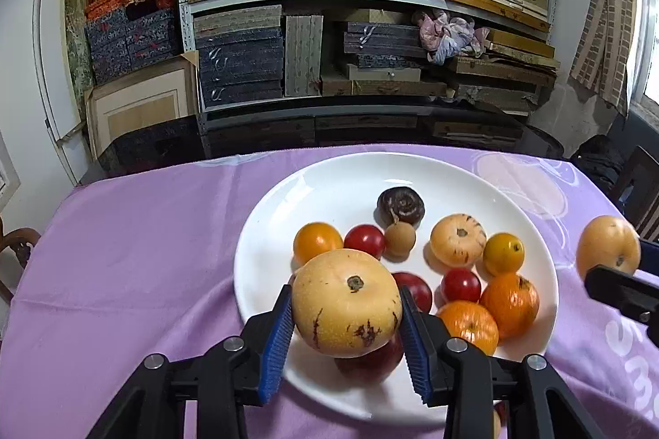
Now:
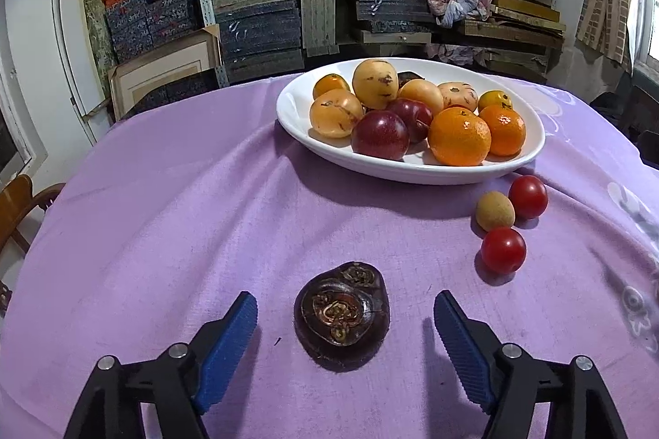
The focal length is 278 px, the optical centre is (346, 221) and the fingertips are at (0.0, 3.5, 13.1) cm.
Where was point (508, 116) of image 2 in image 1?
[521, 295]
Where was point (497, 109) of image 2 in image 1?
[510, 285]
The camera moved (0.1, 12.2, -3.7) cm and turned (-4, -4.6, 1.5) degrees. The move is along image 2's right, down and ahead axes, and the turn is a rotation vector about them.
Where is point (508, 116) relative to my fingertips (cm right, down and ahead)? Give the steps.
In image 1: (521, 295)
Lens distortion: too large to triangulate
Depth by eye: about 18.5 cm
Right of the camera: about 13.0 cm
Down from the camera: about -8.5 cm
From the fingertips = (right, down, depth) - fingertips = (13.0, -8.5, 18.5) - (0.0, 3.5, 13.1) = (13.0, -12.0, 5.4) cm
Between the fingers? no
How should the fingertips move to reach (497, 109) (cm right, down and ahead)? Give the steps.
In image 1: (510, 285)
Lens distortion: too large to triangulate
Depth by eye: about 19.0 cm
Right of the camera: about 12.3 cm
Down from the camera: about -9.2 cm
From the fingertips = (right, down, depth) - fingertips = (12.3, -9.2, 19.0) - (0.0, 3.5, 13.1) = (12.3, -12.7, 5.9) cm
Between the fingers? no
